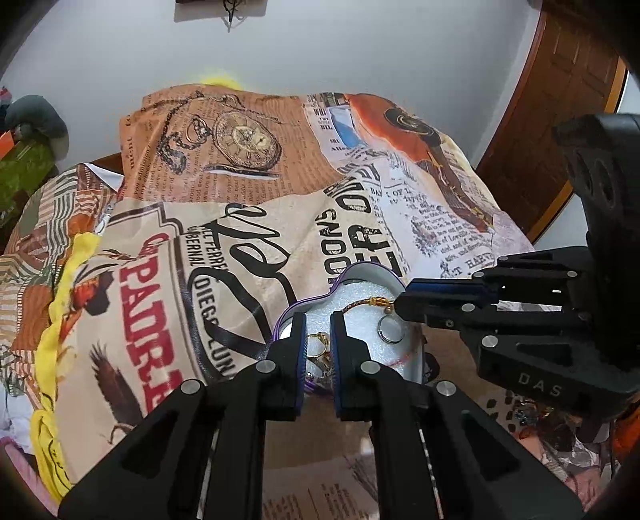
how much further back is point [381, 118] compared to point [194, 371] -> Something like 409 mm.
How far are point [199, 278] and point [243, 247] from each other? -> Around 55 mm, point to point.
Between point [243, 247] and point [403, 335], which is at greater depth? -> I'd go with point [243, 247].
Which is closer: point [212, 306], point [451, 136]? -> Going with point [212, 306].
how far away is point [199, 278] from the camera in this shot -> It's roughly 169 mm from the lens.
